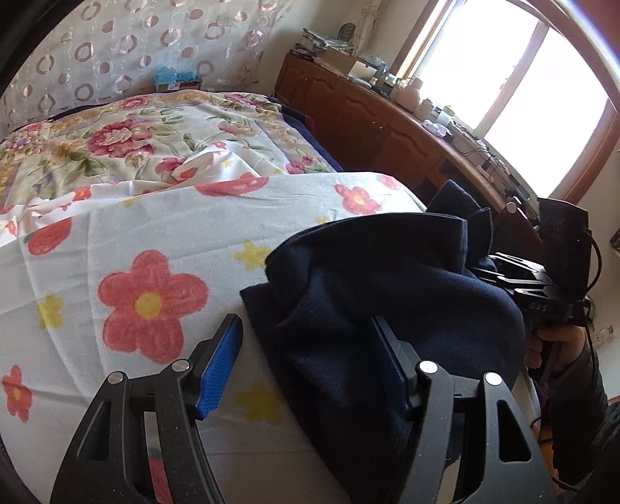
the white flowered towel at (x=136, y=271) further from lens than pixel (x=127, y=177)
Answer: nope
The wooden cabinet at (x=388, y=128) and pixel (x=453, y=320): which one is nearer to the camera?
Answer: I'd say pixel (x=453, y=320).
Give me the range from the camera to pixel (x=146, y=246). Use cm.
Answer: I'd estimate 13 centimeters.
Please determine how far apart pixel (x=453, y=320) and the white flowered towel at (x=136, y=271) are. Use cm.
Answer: About 19 centimeters.
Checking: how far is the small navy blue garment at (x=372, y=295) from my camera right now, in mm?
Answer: Estimated at 121 millimeters.
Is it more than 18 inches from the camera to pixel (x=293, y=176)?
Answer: nope
